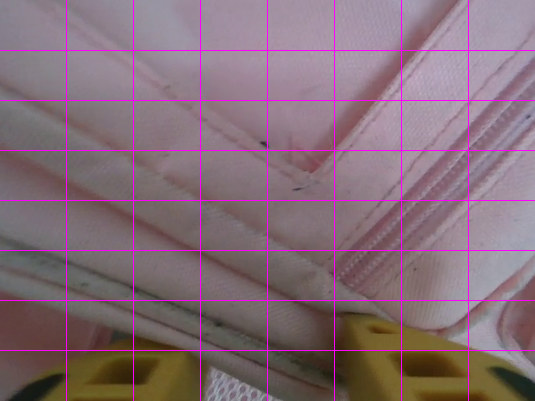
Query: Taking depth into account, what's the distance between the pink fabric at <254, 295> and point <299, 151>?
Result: 0.034 m
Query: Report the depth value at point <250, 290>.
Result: 0.080 m
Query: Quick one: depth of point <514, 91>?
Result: 0.079 m
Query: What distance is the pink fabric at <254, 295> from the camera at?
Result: 0.080 m
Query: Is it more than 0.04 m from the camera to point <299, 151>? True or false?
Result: true
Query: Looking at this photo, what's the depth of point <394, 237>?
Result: 0.085 m
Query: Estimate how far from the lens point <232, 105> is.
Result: 0.078 m
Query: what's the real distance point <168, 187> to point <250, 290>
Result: 0.029 m
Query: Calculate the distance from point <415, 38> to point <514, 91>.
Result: 0.026 m
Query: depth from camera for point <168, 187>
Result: 0.071 m
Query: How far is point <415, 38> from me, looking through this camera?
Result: 0.079 m
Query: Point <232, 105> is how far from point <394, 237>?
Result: 0.049 m
